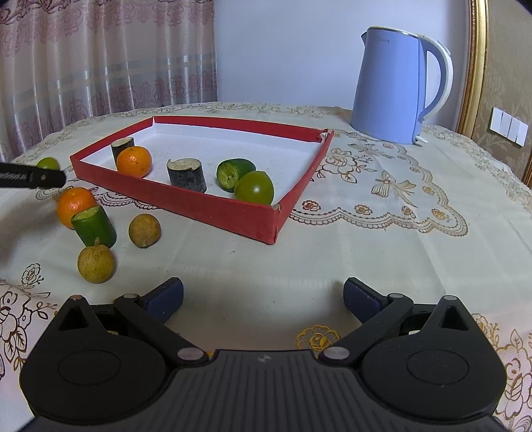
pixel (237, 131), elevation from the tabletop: 1.8 cm
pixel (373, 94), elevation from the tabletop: 7.9 cm
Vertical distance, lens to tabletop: 13.1 cm
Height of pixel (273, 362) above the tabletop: 7.1 cm
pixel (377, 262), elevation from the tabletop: 0.0 cm
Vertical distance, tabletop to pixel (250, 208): 3.0 cm
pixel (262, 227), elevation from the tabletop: 1.5 cm
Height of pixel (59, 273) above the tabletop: 0.0 cm
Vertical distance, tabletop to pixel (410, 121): 4.5 cm
